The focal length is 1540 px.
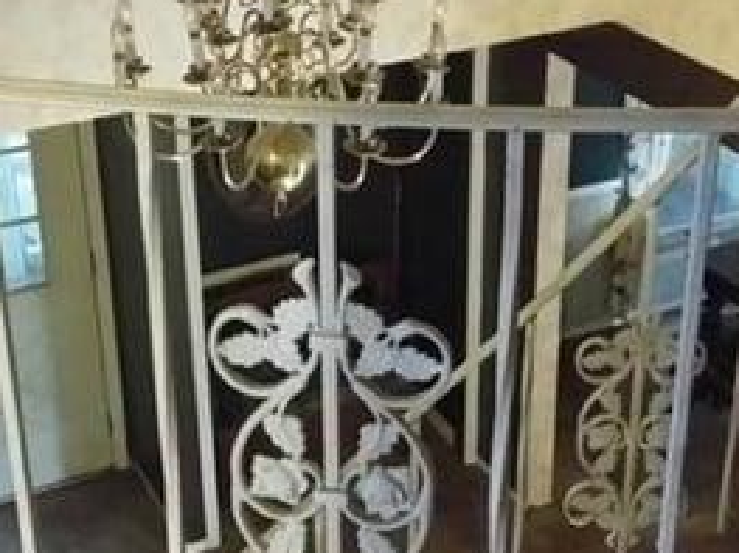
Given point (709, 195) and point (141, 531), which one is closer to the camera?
point (709, 195)

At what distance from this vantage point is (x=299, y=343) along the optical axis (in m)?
1.55

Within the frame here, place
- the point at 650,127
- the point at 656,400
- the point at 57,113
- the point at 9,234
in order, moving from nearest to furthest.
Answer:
the point at 650,127 < the point at 656,400 < the point at 57,113 < the point at 9,234

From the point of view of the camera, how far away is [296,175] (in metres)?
3.02

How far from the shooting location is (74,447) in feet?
22.2

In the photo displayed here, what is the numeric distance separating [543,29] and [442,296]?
1.76 m

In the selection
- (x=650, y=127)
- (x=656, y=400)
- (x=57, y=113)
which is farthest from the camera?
(x=57, y=113)

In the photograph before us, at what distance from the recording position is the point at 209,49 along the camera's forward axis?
3253 mm

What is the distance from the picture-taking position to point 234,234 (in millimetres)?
6241

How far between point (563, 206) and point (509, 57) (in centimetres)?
65

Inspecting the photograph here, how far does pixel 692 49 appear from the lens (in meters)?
4.95

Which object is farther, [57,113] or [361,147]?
[57,113]

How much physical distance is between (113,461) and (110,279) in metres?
0.91

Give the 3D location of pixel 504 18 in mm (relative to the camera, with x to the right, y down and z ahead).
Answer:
(428, -819, 4980)

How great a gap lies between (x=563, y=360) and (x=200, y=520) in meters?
1.92

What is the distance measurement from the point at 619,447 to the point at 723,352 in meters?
4.53

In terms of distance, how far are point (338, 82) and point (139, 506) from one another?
3925 millimetres

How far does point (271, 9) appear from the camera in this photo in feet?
9.97

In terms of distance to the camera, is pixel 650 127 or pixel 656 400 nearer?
pixel 650 127

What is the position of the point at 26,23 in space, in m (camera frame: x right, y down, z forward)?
(-0.92, -0.68, 4.19)

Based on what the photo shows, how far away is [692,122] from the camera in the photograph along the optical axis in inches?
56.3

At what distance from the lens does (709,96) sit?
528cm

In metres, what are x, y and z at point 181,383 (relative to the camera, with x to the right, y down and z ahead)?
(-0.76, 0.43, 6.18)
